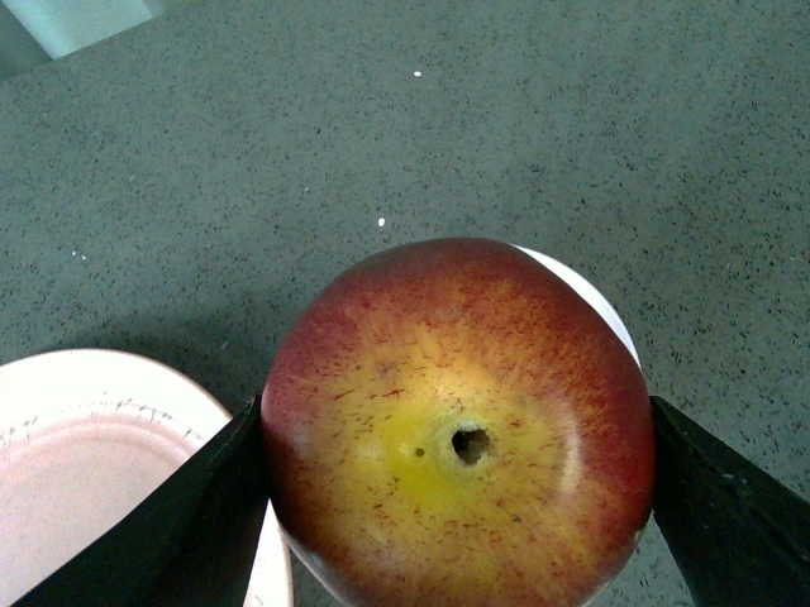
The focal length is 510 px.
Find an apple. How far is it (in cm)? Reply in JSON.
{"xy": [457, 416], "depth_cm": 7.5}
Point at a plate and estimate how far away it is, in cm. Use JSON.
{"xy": [99, 424], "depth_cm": 24.5}
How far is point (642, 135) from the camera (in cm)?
28.4
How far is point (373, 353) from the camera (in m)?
0.08
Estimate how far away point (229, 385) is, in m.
0.25
